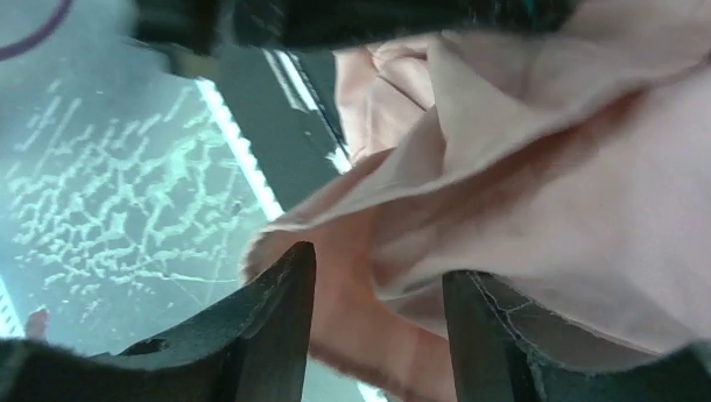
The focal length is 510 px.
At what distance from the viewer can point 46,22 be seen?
39.1cm

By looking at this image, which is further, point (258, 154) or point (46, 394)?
point (258, 154)

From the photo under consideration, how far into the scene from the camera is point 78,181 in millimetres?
395

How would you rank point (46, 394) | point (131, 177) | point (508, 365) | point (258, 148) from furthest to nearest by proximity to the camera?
point (131, 177) > point (258, 148) > point (508, 365) > point (46, 394)

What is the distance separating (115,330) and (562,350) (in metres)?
0.393

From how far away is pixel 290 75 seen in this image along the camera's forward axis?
26.6 centimetres

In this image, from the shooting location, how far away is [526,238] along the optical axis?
0.426 ft

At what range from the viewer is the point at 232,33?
0.344 feet

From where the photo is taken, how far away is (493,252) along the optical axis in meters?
0.132

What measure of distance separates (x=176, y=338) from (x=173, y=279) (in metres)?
0.283

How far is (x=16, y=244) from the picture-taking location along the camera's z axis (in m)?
0.467

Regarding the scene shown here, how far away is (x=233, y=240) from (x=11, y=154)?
0.895ft

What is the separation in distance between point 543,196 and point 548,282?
0.074 ft

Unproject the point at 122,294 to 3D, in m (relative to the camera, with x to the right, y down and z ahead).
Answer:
(-0.171, 0.069, 0.381)

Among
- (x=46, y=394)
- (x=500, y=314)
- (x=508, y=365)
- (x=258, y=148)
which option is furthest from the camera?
(x=258, y=148)

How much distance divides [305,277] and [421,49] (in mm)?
94

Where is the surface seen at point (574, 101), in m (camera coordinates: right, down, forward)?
(0.050, -0.023, 0.113)

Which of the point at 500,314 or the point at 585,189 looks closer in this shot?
the point at 500,314

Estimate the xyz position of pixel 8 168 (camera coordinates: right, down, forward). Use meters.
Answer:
(-0.304, -0.029, 0.456)

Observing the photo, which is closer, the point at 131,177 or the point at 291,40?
the point at 291,40

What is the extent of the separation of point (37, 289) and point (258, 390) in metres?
0.462

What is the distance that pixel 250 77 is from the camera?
0.282 metres

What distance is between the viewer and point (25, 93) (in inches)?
16.60
